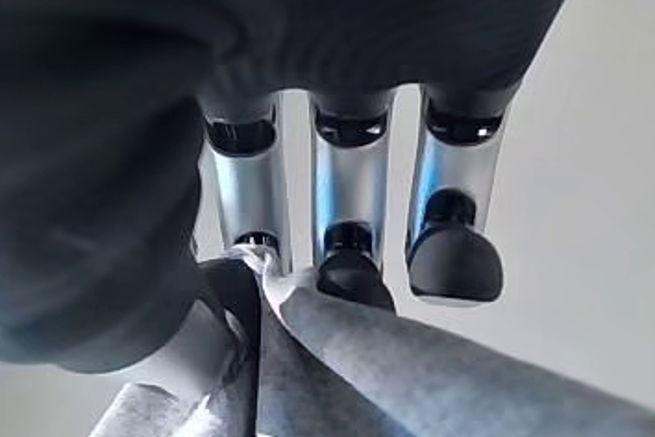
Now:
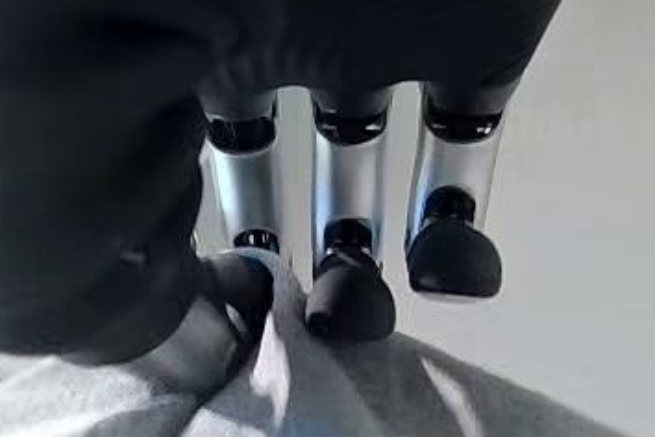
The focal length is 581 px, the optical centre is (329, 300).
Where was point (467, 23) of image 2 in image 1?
on the gripper
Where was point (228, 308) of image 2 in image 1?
on the gripper
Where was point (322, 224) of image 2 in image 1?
on the gripper
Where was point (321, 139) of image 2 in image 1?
on the gripper
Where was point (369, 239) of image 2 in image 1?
on the gripper
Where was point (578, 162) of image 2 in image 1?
out of view
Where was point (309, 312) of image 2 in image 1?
on the gripper
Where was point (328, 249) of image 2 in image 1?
on the gripper
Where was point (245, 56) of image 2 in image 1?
on the gripper
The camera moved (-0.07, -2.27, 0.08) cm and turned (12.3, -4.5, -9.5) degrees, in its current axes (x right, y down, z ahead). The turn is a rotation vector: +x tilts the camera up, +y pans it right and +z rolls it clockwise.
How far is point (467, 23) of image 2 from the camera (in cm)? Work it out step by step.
In image 1: it moves with the camera, so can't triangulate
Depth by eye ~ 7.3 cm
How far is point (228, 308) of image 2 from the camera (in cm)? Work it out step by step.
In image 1: it moves with the camera, so can't triangulate
Depth by eye ~ 11.0 cm
